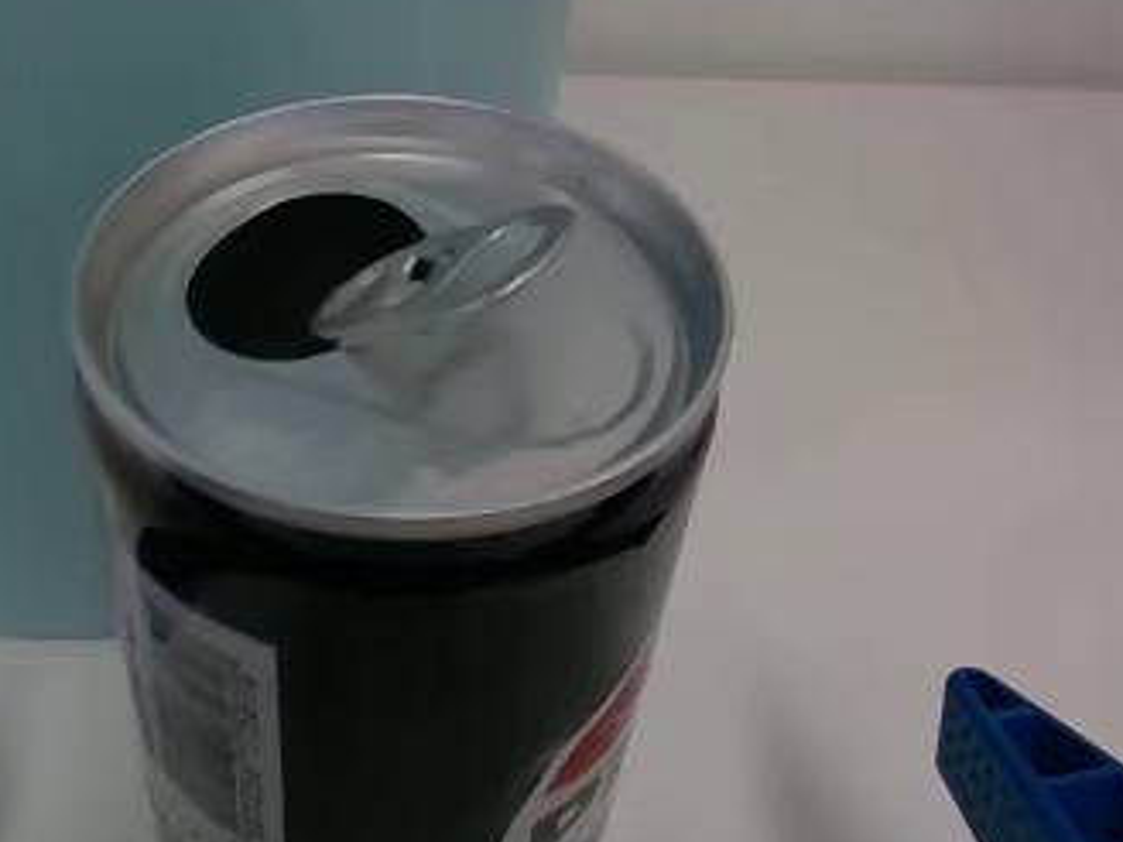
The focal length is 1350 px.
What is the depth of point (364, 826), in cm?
11.5
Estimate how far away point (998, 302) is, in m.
0.278
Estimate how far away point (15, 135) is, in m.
0.143
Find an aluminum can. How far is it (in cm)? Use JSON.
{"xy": [405, 576], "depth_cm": 9.4}
